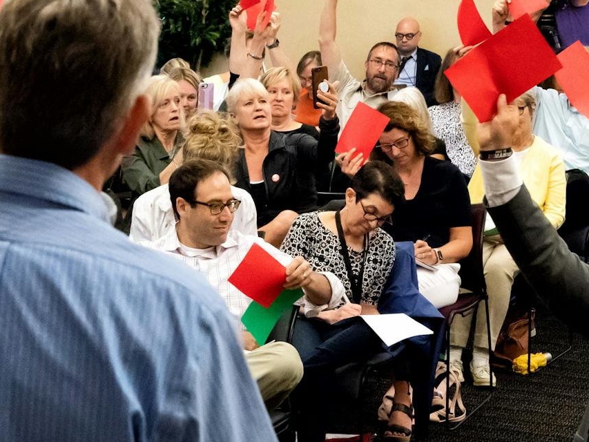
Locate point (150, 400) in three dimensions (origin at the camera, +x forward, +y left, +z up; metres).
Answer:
(0.93, 0.12, -0.15)

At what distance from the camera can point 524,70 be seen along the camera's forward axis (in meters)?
2.01

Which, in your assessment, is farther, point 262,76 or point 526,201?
point 262,76

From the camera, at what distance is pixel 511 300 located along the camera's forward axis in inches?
203

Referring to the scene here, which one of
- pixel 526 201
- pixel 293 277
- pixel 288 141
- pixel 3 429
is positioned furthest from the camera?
pixel 288 141

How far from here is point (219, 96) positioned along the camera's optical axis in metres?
6.55

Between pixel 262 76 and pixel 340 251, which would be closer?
pixel 340 251

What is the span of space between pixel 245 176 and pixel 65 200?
3.82m

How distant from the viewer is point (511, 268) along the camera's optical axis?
15.9 ft

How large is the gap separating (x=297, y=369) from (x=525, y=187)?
1177 mm

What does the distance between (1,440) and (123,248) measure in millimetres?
198

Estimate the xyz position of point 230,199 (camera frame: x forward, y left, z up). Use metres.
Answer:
(3.48, 0.20, 0.07)

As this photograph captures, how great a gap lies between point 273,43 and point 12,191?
17.8ft

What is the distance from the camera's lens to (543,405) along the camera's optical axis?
462 cm

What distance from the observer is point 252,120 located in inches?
193

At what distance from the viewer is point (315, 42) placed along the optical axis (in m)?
9.74

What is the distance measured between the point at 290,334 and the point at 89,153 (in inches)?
97.9

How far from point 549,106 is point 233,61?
1922 mm

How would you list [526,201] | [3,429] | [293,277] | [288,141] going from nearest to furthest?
[3,429], [526,201], [293,277], [288,141]

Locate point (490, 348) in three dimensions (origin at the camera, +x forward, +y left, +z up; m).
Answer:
(4.80, -0.86, -0.56)

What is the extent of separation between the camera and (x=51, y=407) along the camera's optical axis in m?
0.92

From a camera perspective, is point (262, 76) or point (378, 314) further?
point (262, 76)

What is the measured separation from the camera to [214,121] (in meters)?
4.60
